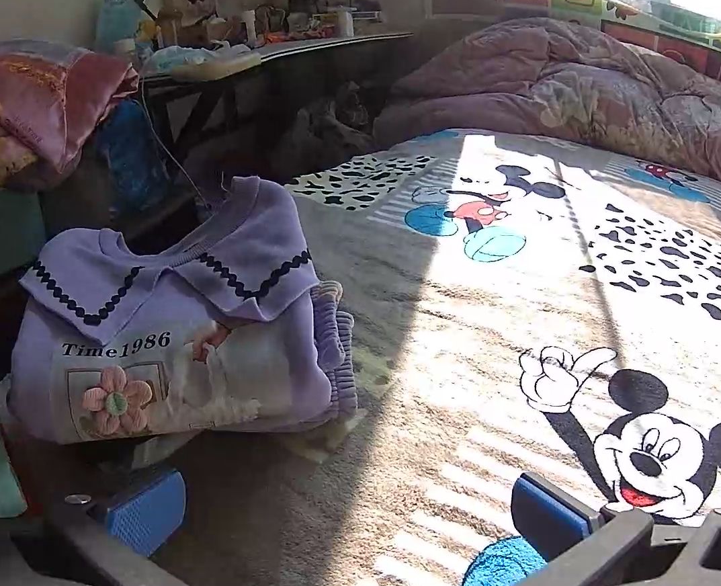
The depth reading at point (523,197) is thirty-one inches.
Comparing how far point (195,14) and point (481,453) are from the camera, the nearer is point (481,453).
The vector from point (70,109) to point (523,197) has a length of thirty-one inches.
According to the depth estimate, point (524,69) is forty-eight inches from the camera.
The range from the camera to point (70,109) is twenty-nine inches.
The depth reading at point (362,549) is eleven inches.
